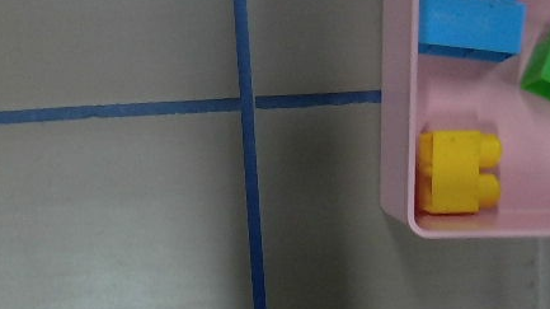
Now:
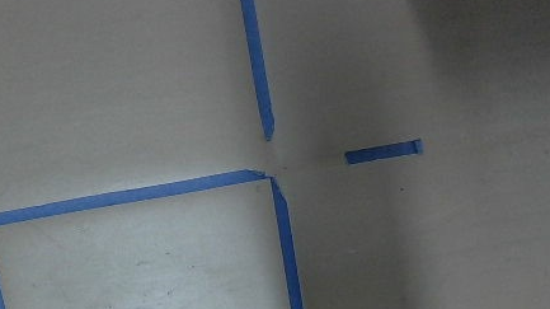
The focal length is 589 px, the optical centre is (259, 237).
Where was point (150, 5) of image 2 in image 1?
[166, 234]
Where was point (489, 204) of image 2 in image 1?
out of view
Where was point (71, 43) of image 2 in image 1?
[87, 261]
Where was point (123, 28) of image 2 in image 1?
[138, 252]
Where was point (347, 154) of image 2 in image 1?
out of view
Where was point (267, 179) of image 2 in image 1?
out of view
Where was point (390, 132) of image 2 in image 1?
out of view
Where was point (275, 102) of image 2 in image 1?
out of view
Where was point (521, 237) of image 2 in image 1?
out of view
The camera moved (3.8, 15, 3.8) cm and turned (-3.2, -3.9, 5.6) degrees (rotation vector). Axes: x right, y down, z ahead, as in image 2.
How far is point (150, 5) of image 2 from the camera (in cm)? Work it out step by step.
Match in image 1: (166, 234)
Lens distortion: small
With the camera's turn undone = (166, 234) rotated by (3.2, 3.9, -5.6) degrees = (205, 208)
Shift in y = 208 - 5 = 203 px
Pixels from centre = 208 - 237 = -29 px
Depth = (focal length × move down - pixels from centre × move ahead) / shift = (589 × 15 - (-29) × 3.8) / 203 = (8835 - (-110.2)) / 203 = 8945.2 / 203 = 44.1 cm
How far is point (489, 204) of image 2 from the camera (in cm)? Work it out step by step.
Match in image 1: out of view, so can't triangulate
Depth by eye ≈ 46.9 cm
